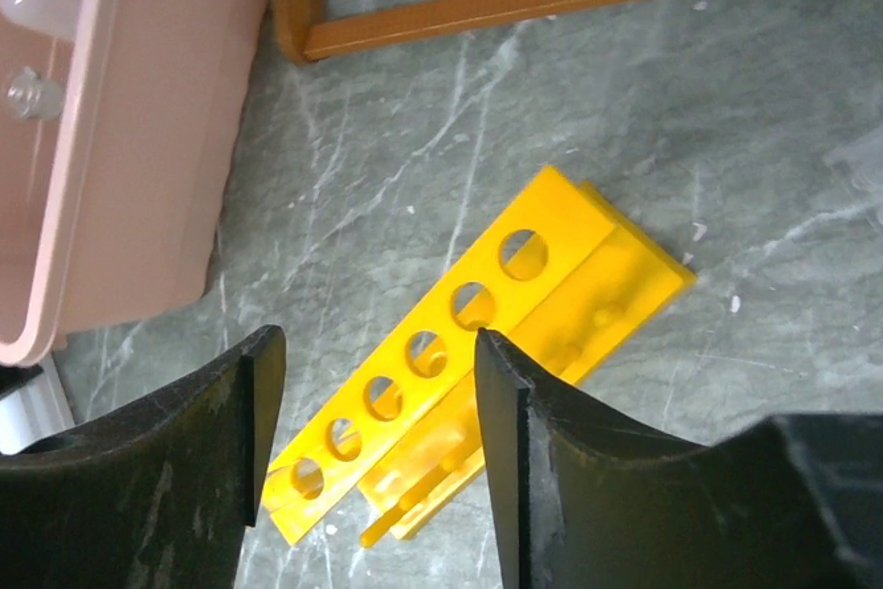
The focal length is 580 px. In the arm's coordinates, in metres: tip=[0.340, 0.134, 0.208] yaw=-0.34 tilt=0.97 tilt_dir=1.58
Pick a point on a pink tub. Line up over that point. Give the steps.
Pink tub: at (25, 185)
Going straight down, the gripper lands at: (544, 308)
Offset right in the image ≈ -0.413 m
Offset up in the image ≈ 0.092 m
Image right, in the arm's axes = (cos(yaw), sin(yaw)) = (cos(-0.34), sin(-0.34)) = (0.943, -0.333)
Image up, in the arm's axes = (-sin(yaw), cos(yaw)) = (0.333, 0.943)
Move = offset right * image right + offset up * image up = -0.413 * (0.943, -0.333) + 0.092 * (0.333, 0.943) = (-0.359, 0.224) m
Target = tip + move = (0.340, 0.134) + (-0.359, 0.224) = (-0.019, 0.358) m
Distance to move = sqrt((-0.359)^2 + 0.224^2) = 0.423 m
Lined up to begin with (within 0.02 m)? 0.423 >= 0.02, so no
